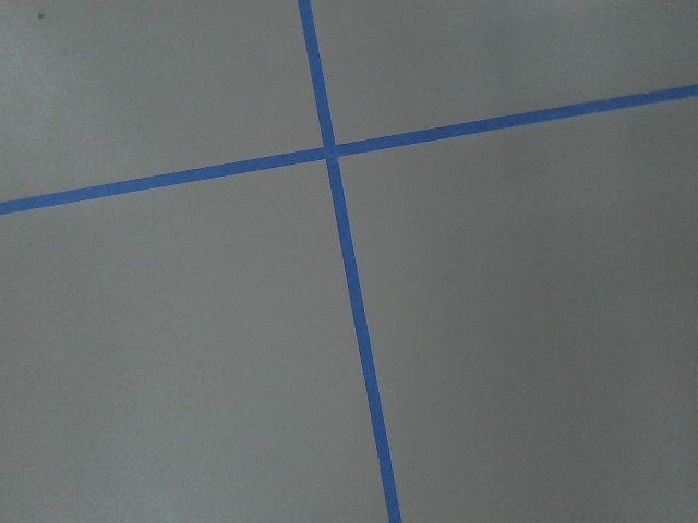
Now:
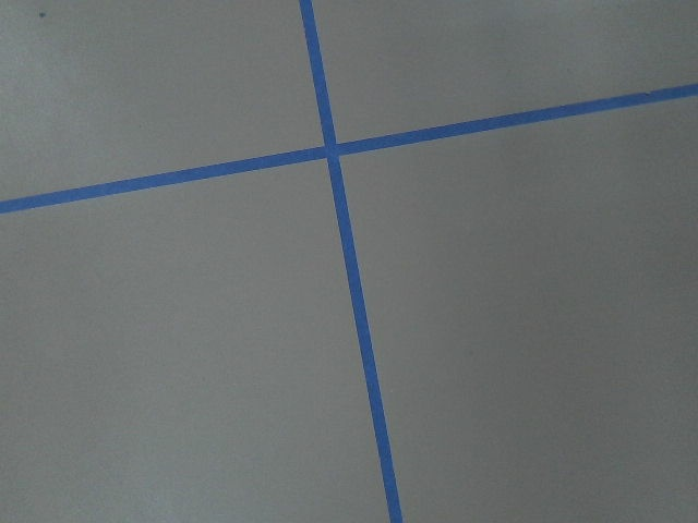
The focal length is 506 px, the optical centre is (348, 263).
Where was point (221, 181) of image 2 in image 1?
[220, 182]
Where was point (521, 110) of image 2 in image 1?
[520, 111]
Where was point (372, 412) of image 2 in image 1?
[371, 413]
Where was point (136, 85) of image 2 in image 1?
[135, 86]
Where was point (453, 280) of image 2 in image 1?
[452, 281]
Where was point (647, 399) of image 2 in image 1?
[645, 400]
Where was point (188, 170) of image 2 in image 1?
[187, 171]
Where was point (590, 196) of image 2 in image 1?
[589, 197]
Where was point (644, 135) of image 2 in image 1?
[642, 136]
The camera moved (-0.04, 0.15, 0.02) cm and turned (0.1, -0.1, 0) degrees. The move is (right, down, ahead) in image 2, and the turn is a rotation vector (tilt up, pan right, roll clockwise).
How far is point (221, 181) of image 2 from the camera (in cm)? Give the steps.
Same point in image 1: (220, 182)
Lens distortion: small
With the camera's turn undone = (220, 182) rotated by (-0.1, 0.1, 0) degrees = (221, 183)
Shift in y = 183 - 181 = 2 px, too small to triangulate
Estimated depth ≈ 41.6 cm
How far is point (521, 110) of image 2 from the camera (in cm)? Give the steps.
Same point in image 1: (520, 111)
Lens distortion: small
With the camera's turn undone = (520, 111) rotated by (-0.1, 0.1, 0) degrees = (521, 112)
Shift in y = 112 - 110 = 2 px, too small to triangulate
Estimated depth ≈ 42.0 cm
